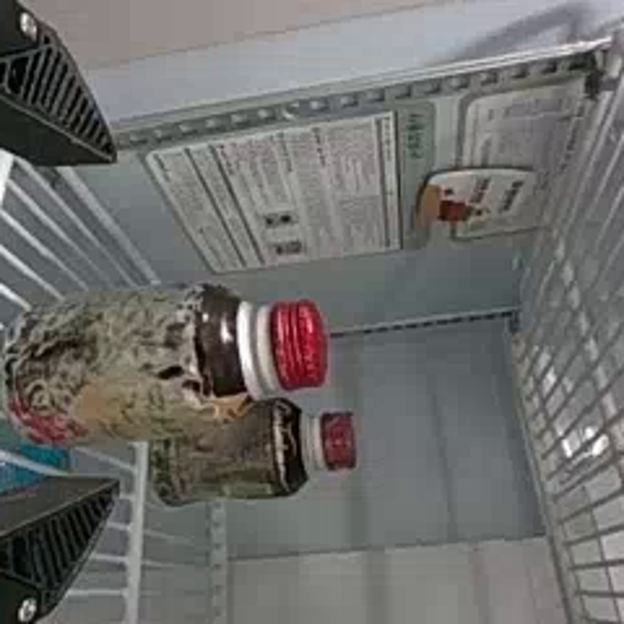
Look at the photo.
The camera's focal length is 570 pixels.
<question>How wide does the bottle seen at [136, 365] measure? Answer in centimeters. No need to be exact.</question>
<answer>Roughly 6 centimeters.</answer>
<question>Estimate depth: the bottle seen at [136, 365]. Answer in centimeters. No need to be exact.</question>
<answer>Roughly 22 centimeters.</answer>
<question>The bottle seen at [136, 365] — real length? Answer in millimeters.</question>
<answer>Roughly 130 millimeters.</answer>
